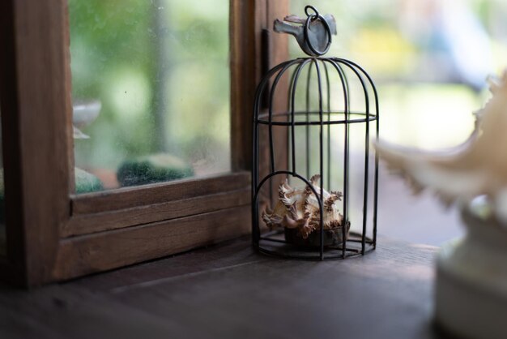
Q1. How long is the bird figurine on cage please? No need to be exact.
A1. It's 5 cm long.

Q2. how far apart the bird figurine on cage near x=312, y=31 and the spiky shell near x=304, y=209
No need to be exact.
A2. That's roughly 14 cm.

Q3. Give me the width of the spiky shell near x=304, y=209, please. No need to be exact.
A3. I'd say 6 cm.

Q4. From this vantage point, how far off is the bird figurine on cage? No need to be exact.
A4. I'd estimate 77 cm.

Q5. Let me know the depth of the spiky shell near x=304, y=209. No need to be exact.
A5. 75 cm from the camera.

